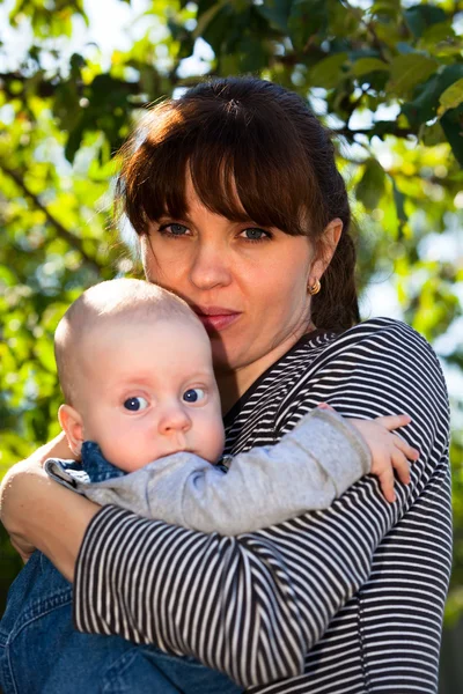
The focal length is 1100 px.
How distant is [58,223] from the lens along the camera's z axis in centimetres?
493

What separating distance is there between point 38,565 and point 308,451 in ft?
2.08

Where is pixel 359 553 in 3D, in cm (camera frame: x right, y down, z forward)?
(18, 29, 157)

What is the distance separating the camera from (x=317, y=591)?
1514 millimetres

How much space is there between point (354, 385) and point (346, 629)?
0.39 meters

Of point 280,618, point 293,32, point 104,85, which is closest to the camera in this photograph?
point 280,618

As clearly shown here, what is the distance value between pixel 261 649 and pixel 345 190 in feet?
4.11

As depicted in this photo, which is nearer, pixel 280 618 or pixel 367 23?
pixel 280 618

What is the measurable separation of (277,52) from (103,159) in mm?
665

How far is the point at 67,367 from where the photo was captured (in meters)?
1.89

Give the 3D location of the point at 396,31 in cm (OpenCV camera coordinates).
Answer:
(44, -84, 295)

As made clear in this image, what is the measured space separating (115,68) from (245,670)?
11.2 ft

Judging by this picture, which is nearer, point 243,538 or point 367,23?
point 243,538

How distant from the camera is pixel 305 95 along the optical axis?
10.2ft

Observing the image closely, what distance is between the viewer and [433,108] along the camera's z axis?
244 centimetres

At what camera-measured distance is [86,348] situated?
72.1 inches

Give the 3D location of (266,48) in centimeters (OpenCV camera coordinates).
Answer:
(10, -89, 327)

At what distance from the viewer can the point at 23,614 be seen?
1869mm

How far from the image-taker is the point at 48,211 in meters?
5.09

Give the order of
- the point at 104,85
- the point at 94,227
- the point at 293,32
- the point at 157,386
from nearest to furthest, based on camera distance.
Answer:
the point at 157,386
the point at 293,32
the point at 104,85
the point at 94,227

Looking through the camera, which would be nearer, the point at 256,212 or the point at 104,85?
the point at 256,212

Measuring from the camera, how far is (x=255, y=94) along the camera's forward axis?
2.24 metres

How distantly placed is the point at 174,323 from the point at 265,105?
1.90ft
